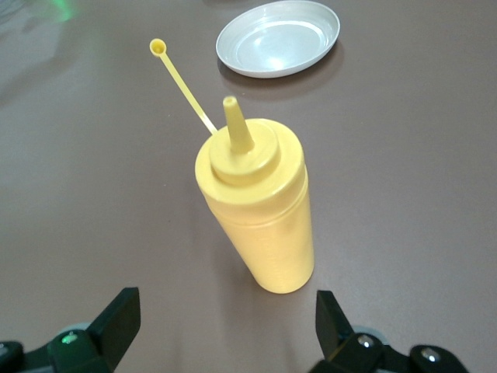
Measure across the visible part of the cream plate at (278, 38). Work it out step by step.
True span ≈ 19.6 cm
Edge pixels: (216, 51), (339, 26)
Apparent span = √((339 - 216)² + (51 - 26)²) = 126 px
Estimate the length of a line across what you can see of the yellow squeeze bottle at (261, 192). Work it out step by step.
True span ≈ 5.6 cm
Edge pixels: (215, 216), (306, 170)
Apparent span = √((306 - 215)² + (216 - 170)²) = 102 px
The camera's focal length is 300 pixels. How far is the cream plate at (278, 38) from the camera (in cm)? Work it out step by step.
Distance from the camera = focal length × true span / apparent span = 300 × 19.6 / 126 = 46.7 cm
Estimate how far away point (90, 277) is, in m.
0.332
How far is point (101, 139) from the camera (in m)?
0.461
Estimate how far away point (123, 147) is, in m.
0.440
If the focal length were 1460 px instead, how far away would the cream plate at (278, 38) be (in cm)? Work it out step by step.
Distance from the camera = focal length × true span / apparent span = 1460 × 19.6 / 126 = 227.1 cm
